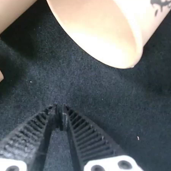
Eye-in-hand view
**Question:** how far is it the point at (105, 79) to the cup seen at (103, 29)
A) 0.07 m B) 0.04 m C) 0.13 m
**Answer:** B)

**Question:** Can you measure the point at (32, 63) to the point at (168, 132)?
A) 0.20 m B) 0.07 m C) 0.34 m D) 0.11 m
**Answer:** D)

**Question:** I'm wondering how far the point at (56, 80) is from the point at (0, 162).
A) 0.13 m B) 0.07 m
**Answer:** B)

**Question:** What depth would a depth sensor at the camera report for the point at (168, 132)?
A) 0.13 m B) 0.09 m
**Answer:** A)

